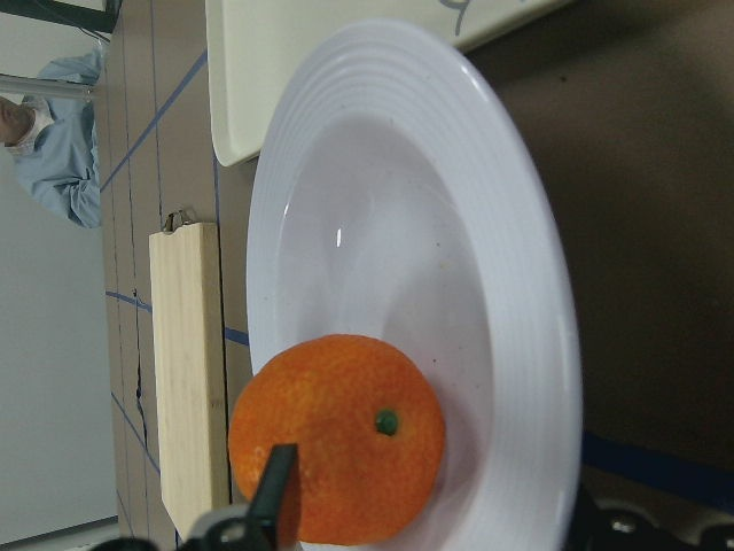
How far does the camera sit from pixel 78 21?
1040mm

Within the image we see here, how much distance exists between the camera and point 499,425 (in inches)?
4.92

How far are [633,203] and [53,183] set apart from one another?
1932 millimetres

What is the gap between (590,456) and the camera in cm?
14.8

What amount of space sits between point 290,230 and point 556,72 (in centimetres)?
14.9

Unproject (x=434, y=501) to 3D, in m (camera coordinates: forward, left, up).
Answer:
(0.175, -0.020, -0.076)

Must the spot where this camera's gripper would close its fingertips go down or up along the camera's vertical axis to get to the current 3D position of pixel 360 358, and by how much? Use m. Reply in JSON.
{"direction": "up", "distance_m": 0.031}

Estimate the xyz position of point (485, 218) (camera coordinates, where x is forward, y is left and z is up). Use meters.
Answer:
(0.125, -0.026, 0.013)

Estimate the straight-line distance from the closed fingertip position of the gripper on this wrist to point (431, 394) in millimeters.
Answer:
31

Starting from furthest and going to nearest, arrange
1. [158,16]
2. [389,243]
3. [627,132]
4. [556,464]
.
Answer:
[158,16] → [389,243] → [627,132] → [556,464]

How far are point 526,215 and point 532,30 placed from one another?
0.252ft

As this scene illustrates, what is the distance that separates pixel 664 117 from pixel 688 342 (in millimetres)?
54

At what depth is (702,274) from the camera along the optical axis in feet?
0.399

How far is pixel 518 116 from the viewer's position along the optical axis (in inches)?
6.48

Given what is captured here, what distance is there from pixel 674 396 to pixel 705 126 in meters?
0.064

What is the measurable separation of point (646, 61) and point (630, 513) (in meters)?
0.111

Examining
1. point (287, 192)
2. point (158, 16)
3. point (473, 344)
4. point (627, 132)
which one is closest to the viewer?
point (627, 132)

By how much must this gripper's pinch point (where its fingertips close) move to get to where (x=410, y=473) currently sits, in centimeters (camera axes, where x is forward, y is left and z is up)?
(0.5, 0.0, -0.3)

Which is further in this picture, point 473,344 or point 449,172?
point 473,344

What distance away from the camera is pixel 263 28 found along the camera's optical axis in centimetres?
33.6

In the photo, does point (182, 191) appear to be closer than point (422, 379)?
No

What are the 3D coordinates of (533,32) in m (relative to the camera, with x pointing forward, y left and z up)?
(0.158, -0.048, 0.071)

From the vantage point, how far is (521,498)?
12.0 cm

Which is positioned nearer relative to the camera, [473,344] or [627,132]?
[627,132]

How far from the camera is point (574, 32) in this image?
147 millimetres

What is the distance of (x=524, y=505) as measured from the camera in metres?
0.119

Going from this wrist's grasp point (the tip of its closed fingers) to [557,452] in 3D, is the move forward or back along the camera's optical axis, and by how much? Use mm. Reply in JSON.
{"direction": "back", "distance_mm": 51}
